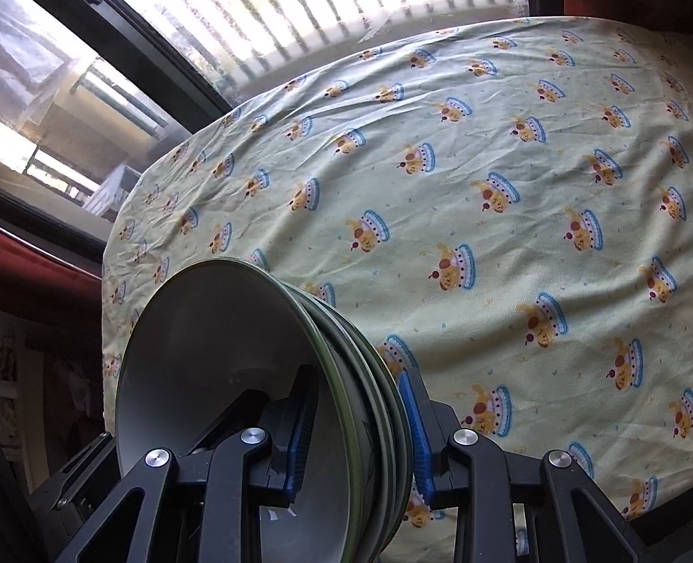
distance from the tablecloth located at 540,175 to the point at 147,110?
A. 518 centimeters
B. 1987 centimeters
C. 1015 centimeters
D. 265 centimeters
D
distance from the green-rimmed bowls located at 236,356 to the point at 572,69?
A. 45 centimeters
B. 63 centimeters
A
distance from the point at 257,447 to the point at 524,470?
A. 5 centimeters
B. 3 centimeters
C. 7 centimeters
C
distance from the point at 140,250 to the point at 540,314?
A. 52 centimeters
B. 24 centimeters
A
Compute the depth of the green-rimmed bowls located at 236,356 in camera coordinates.
A. 13 centimeters
B. 24 centimeters
A
Does the tablecloth located at 540,175 sit beyond the 10 centimeters mark from the camera?
A. Yes
B. No
A
Who is nearer to the camera, the point at 140,250 or the point at 257,447?
A. the point at 140,250
B. the point at 257,447
B
the depth at the point at 147,110?
A. 26 centimeters
B. 184 centimeters
C. 50 centimeters
D. 96 centimeters
B
